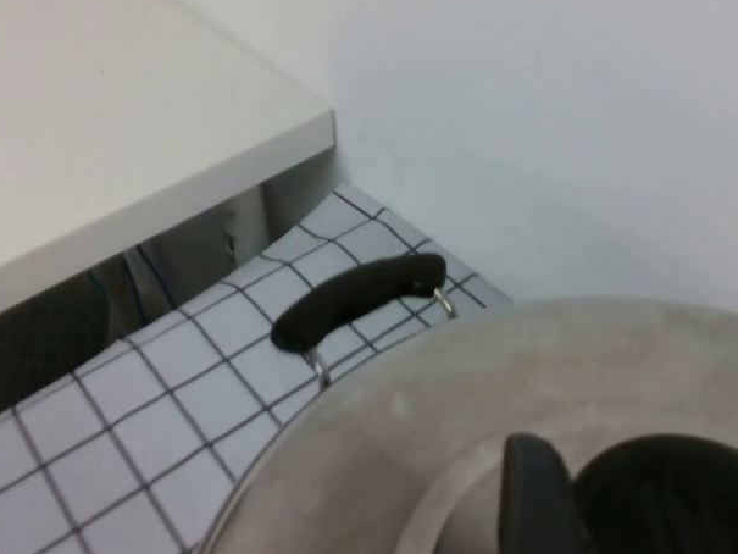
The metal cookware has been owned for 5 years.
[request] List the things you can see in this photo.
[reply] There is a round metal lid or pan with a black side handle, a black rounded object on top of it, a white cloth with a dark grid pattern, a white shelf or tabletop, and a pale wall.
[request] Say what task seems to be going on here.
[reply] The gripper seems to be reaching for the black knob-like object on top of the metal cookware, perhaps to handle a lid.
[request] Judging from the image, how far is the white shelf at pixel 109,127 from the spot at pixel 149,225? I need it in inches. Answer in JSON.
[reply] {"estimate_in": 3.7}
[request] Is the spot at pixel 631,11 or the white shelf at pixel 109,127 the nearer one? Answer in JSON.
[reply] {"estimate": "spot at pixel 631,11"}
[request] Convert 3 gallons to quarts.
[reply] 12 quarts
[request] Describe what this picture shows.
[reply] A close view of a round metal pot or pan with a black side handle resting on a white and black checked cloth, next to a raised white surface and a plain wall.
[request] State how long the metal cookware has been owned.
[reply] The metal cookware has been owned for 5 years.
[request] What depth does the camera see the spot at pixel 412,94 at? I need it in inches. Answer in JSON.
[reply] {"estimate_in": 20.3}
[request] Which one is farther, camera-wise: the spot at pixel 120,446 or the spot at pixel 173,219? Answer in JSON.
[reply] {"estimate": "spot at pixel 173,219"}
